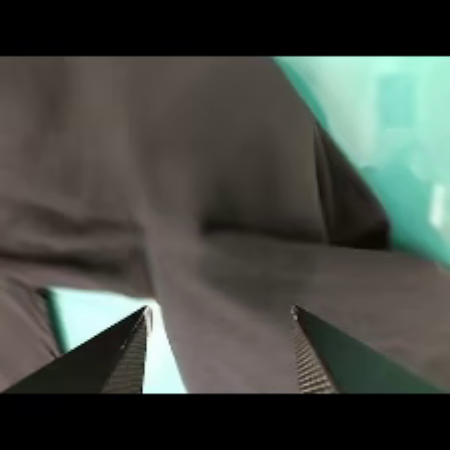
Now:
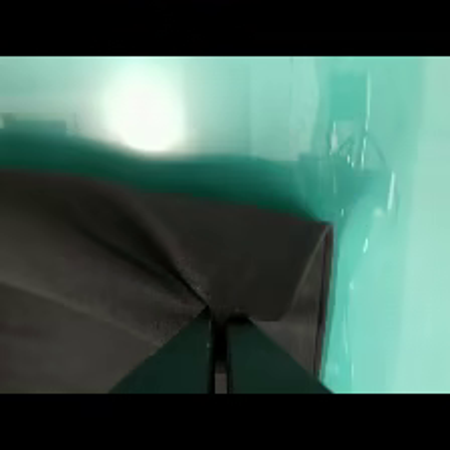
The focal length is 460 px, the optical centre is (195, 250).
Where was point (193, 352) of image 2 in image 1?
on the gripper
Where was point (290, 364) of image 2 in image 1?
on the gripper
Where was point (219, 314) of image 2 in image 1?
on the gripper
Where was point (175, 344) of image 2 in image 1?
on the gripper
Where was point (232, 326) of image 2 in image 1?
on the gripper
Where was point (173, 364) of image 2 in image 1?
on the gripper
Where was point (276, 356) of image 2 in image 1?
on the gripper
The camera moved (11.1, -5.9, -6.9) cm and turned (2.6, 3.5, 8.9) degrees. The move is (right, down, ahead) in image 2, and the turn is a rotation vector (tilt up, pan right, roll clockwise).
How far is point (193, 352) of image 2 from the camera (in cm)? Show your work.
Match in image 1: it moves with the camera, so can't triangulate
Estimated depth ~ 12.5 cm
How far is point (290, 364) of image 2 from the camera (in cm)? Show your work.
Match in image 1: it moves with the camera, so can't triangulate
Estimated depth ~ 11.6 cm
